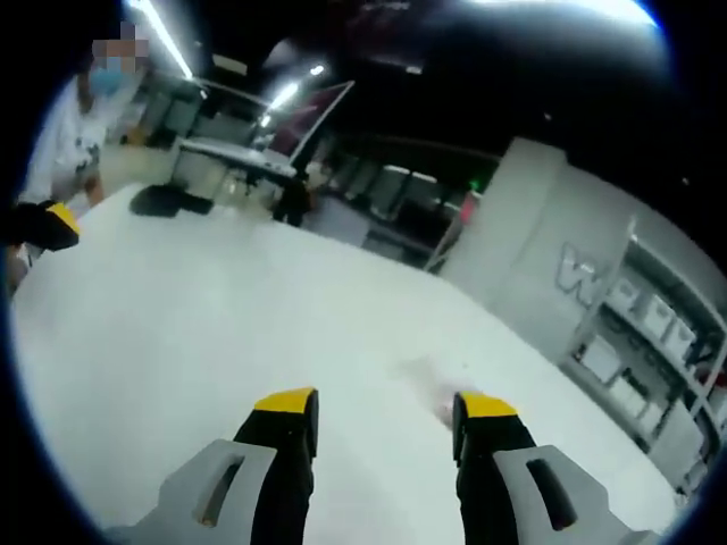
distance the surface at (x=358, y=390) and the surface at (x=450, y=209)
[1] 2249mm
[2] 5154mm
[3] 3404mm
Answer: 3
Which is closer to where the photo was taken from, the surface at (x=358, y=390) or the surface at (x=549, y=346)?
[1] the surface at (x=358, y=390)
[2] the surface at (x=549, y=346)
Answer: 1
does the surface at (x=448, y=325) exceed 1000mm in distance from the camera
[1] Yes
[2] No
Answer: 2
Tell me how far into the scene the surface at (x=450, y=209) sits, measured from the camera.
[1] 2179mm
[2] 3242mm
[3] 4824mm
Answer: 2
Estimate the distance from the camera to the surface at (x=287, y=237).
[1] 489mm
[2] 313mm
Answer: 1
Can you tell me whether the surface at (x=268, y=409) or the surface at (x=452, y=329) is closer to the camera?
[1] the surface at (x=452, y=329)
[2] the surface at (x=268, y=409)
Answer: 2
